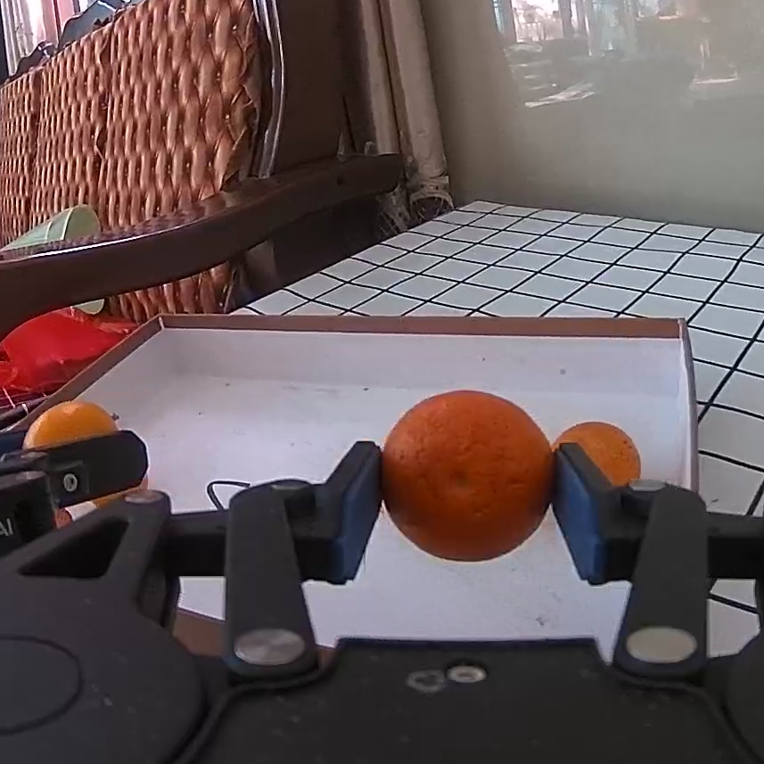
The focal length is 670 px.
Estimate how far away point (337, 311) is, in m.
0.52
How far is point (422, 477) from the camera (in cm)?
12.7
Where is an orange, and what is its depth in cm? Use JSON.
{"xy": [466, 472], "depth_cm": 12.6}
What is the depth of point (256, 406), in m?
0.39
